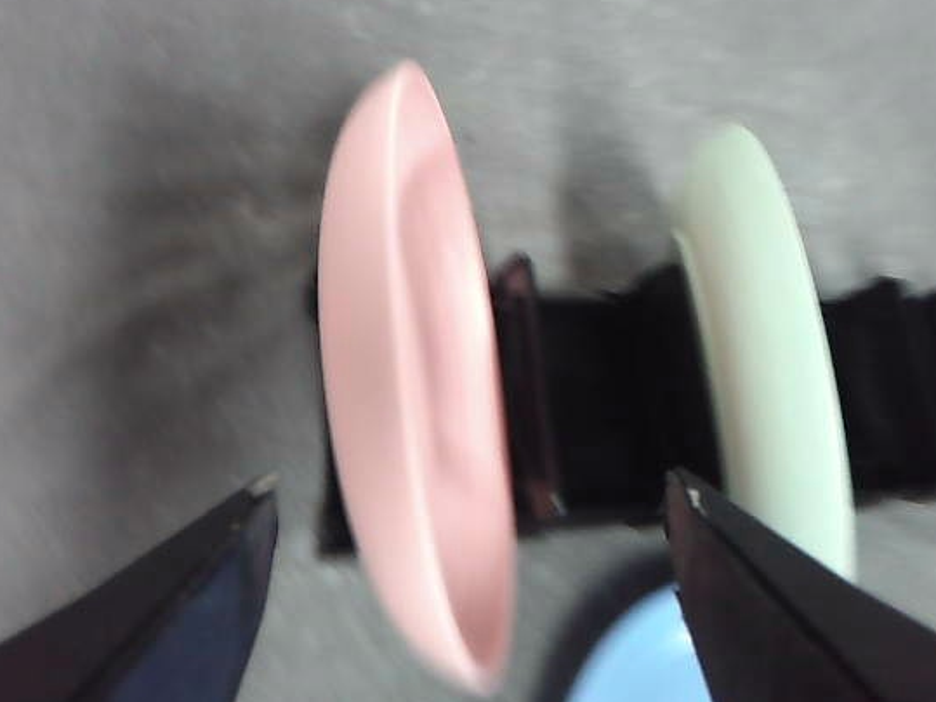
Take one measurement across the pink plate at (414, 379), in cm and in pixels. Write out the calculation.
Actual size: about 17.3 cm
Opposite edges: (379, 79), (442, 675)
Apparent size = sqrt((442 - 379)^2 + (675 - 79)^2) = 599 px
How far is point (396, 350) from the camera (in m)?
0.19
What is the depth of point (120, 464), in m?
0.32
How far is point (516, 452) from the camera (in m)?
0.34
